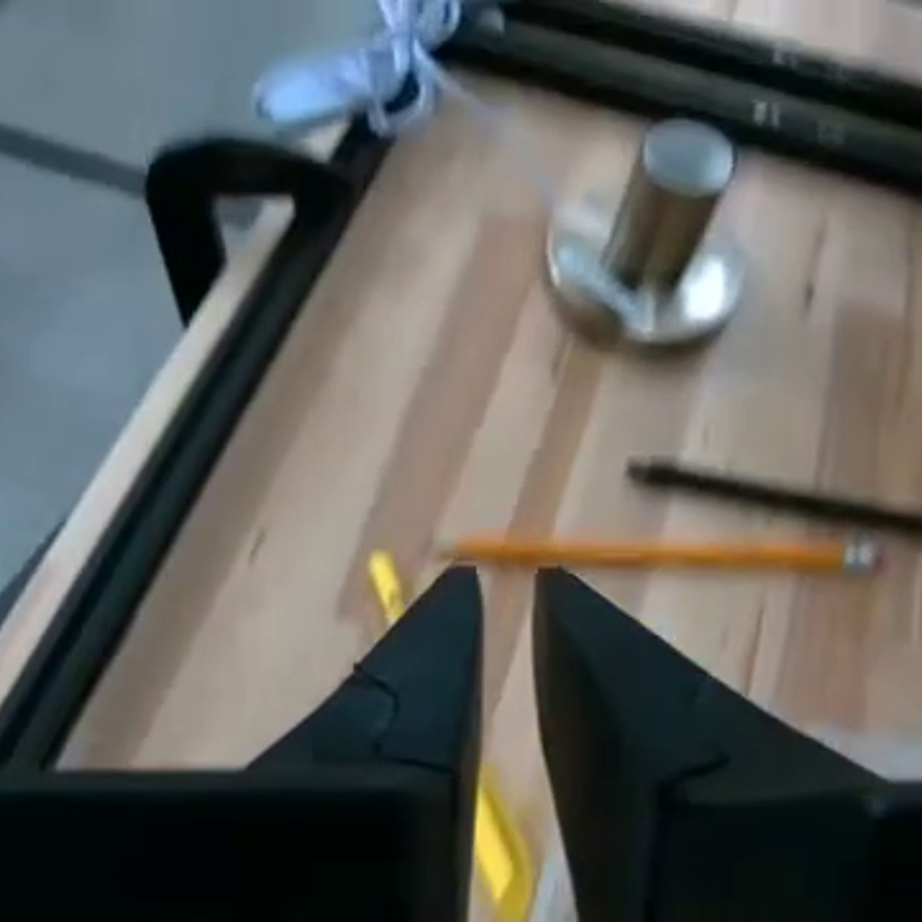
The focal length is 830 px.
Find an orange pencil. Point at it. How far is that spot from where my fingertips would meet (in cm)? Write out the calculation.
Where the fingertips would meet: pixel (518, 613), depth ≈ 11.0 cm
Orange pencil: pixel (656, 554), depth ≈ 34.5 cm
Ahead = object depth - fingertip depth = 34.5 - 11.0 = 23.5 cm
Right of the fingertips ≈ 7.9 cm
Down from the fingertips ≈ 1.7 cm
Straight-line distance = sqrt(ahead^2 + right^2 + down^2) = sqrt(23.5^2 + 7.9^2 + 1.7^2) = 24.9 cm
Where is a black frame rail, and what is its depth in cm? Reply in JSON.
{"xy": [218, 385], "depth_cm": 36.1}
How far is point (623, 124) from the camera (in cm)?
47.6
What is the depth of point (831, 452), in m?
0.376
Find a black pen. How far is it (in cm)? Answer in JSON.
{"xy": [795, 500], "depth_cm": 35.8}
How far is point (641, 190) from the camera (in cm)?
35.6
